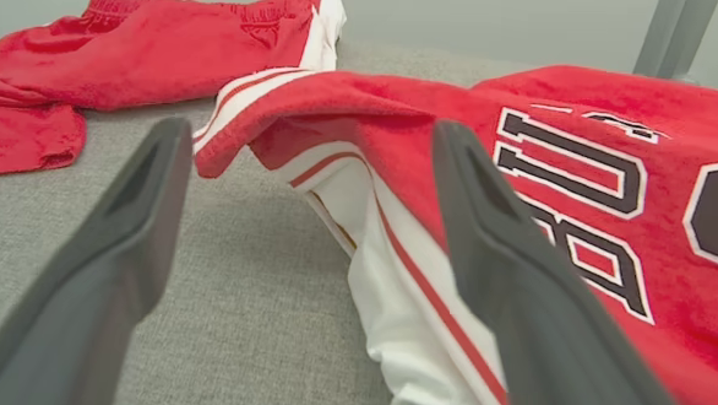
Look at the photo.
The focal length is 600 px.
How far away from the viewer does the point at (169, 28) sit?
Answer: 357 millimeters.
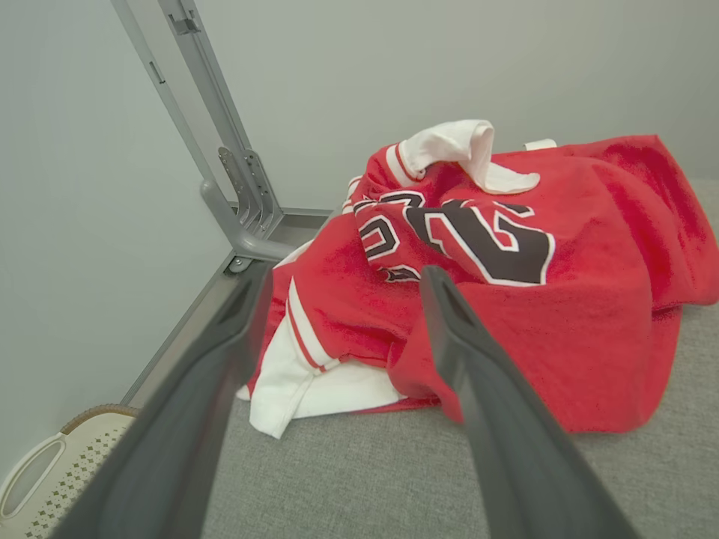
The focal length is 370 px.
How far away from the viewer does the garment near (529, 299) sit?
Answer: 167 millimeters.
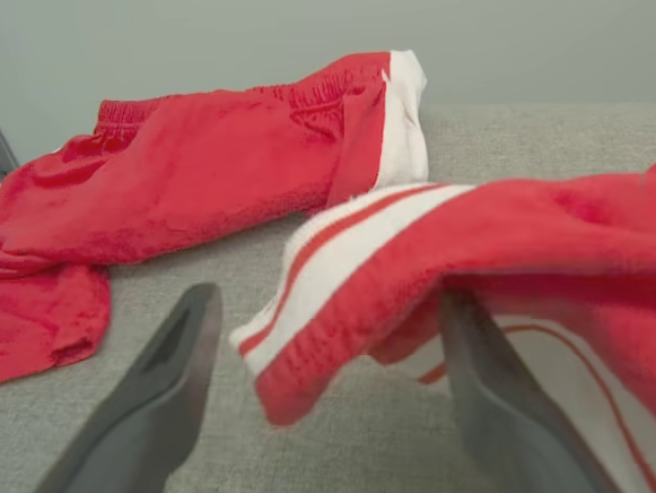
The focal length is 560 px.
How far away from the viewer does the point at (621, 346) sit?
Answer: 89 millimeters.
